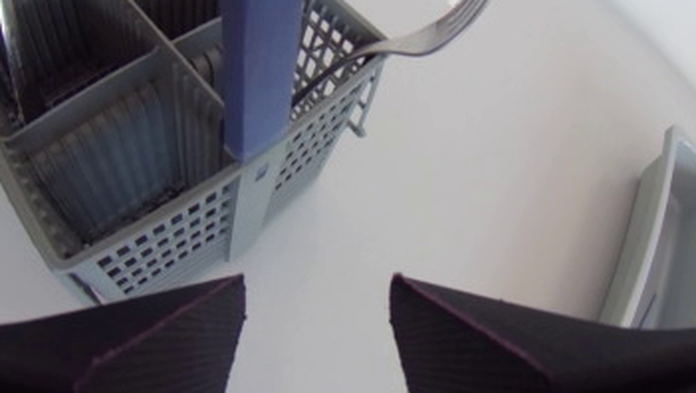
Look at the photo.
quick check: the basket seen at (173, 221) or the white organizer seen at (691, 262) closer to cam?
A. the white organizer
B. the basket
B
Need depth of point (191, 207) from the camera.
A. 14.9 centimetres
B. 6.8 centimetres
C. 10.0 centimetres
A
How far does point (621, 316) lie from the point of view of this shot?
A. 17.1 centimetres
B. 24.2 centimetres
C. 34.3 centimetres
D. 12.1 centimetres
B
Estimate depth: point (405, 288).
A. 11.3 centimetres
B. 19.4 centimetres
A
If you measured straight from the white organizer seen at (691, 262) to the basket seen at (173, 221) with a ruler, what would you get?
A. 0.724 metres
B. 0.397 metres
B
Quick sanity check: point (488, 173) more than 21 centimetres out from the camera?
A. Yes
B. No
A
